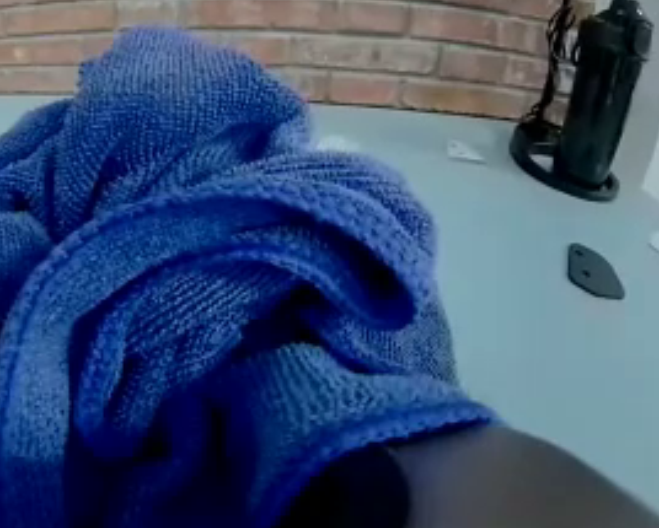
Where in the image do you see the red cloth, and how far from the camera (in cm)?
The camera can't see the red cloth from here.

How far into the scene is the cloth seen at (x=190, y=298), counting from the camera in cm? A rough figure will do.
8 centimeters

